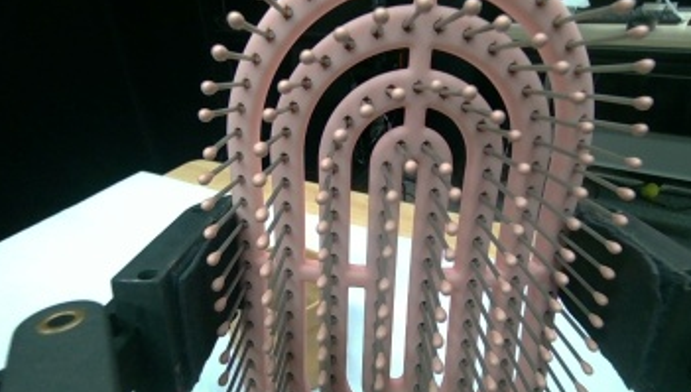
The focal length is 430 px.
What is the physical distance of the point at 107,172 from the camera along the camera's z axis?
1322 millimetres

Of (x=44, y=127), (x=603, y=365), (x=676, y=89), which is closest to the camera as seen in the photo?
(x=603, y=365)

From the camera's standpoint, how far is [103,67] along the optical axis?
4.117 ft

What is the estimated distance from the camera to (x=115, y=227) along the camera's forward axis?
0.505 metres

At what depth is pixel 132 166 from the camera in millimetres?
1396

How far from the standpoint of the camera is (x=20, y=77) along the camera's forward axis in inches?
42.21

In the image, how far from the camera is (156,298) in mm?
67

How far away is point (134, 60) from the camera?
1.333 metres

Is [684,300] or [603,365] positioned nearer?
[684,300]

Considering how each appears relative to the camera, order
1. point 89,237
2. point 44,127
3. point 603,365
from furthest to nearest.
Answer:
point 44,127
point 89,237
point 603,365

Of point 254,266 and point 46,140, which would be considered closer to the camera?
point 254,266

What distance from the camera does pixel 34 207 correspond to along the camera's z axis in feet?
3.772

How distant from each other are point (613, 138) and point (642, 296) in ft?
5.537

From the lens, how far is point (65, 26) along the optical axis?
3.757 feet

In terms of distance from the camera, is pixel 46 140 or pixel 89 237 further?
pixel 46 140

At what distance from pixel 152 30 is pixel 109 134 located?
13.87 inches

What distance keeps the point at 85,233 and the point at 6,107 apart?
31.40 inches

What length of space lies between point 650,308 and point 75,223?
58.6cm

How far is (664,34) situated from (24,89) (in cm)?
154.7

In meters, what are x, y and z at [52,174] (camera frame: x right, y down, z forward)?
(-0.784, -0.057, 1.175)

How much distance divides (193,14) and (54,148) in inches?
24.57

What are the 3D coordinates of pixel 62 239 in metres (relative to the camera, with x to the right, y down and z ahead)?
(-0.318, 0.049, 0.490)

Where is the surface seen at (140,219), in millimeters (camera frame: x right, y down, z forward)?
(-242, 28, 516)
